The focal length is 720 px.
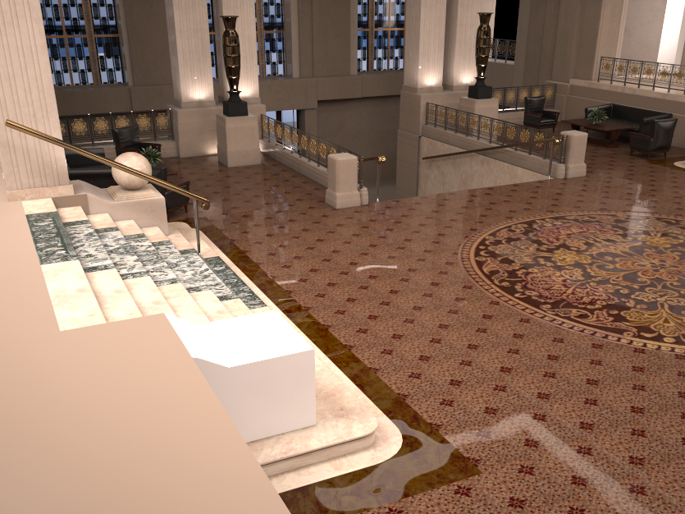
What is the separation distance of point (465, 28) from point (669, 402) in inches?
541

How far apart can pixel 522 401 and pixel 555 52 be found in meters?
16.2

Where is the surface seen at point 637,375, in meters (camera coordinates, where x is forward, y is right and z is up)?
(6.62, 2.75, -1.10)

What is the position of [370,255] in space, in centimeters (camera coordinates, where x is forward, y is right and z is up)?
(979, 38, 1)

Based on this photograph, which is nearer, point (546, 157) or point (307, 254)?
point (307, 254)

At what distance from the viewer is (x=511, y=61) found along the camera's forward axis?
912 inches

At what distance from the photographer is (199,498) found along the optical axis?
349 cm

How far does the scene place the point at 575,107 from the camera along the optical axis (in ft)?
64.2

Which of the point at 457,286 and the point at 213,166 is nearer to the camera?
the point at 457,286

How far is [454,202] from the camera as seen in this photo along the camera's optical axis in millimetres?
12321

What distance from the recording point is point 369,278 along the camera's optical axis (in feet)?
29.5

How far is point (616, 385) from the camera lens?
21.2 ft

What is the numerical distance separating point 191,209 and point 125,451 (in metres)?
8.34

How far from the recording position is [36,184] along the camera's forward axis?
8.80 meters

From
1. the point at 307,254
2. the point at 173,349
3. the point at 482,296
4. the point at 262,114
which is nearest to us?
the point at 173,349

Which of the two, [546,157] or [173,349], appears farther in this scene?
[546,157]

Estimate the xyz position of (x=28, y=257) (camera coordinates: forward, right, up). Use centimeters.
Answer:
(685, -295, -1)

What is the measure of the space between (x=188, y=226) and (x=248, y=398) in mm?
5723

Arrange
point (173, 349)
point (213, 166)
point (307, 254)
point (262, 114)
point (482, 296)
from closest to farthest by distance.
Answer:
point (173, 349) → point (482, 296) → point (307, 254) → point (213, 166) → point (262, 114)

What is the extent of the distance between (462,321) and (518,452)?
2.45 meters

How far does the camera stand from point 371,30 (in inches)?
984

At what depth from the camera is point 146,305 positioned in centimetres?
643

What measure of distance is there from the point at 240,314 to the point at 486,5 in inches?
760
